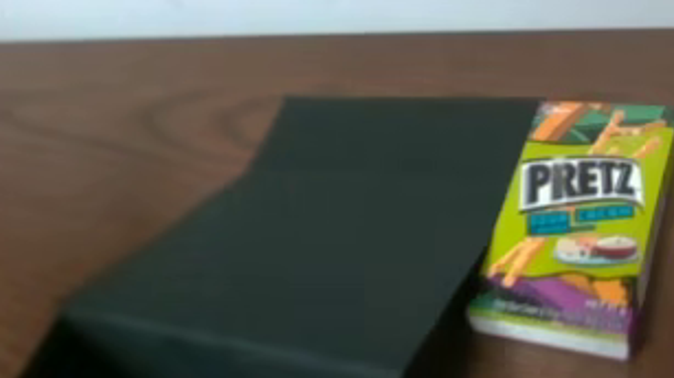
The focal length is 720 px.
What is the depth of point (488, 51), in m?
0.511
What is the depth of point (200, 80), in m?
0.611
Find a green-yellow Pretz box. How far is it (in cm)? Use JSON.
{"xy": [567, 262], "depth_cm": 35.1}
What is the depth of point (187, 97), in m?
0.600
